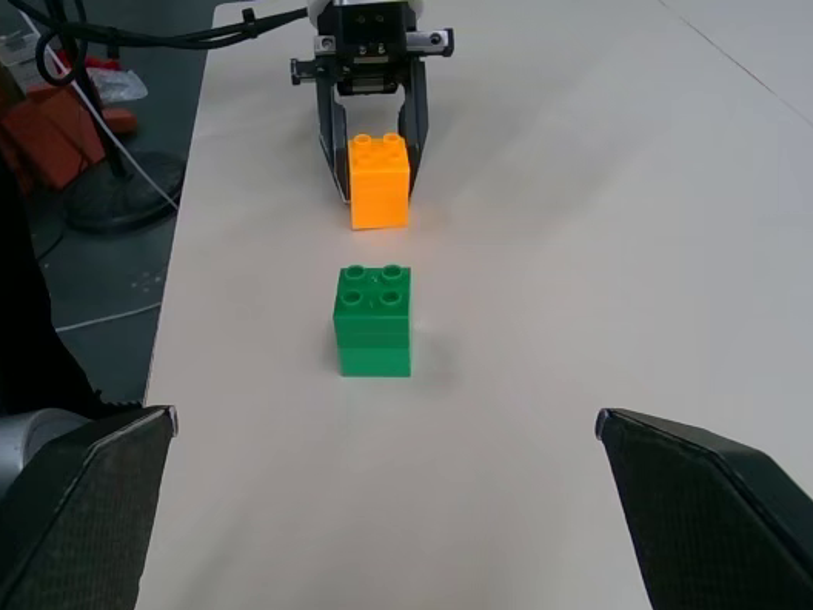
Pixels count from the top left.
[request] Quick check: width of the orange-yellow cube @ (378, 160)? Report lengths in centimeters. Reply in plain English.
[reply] Edge to edge, the orange-yellow cube @ (378, 160) spans 3.0cm.
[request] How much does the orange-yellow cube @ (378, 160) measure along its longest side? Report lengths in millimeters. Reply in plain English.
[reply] A ruler laid along the orange-yellow cube @ (378, 160) would read about 45mm.
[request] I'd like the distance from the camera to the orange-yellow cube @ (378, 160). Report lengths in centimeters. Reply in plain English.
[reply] The orange-yellow cube @ (378, 160) appears at a camera distance of 31.9cm.
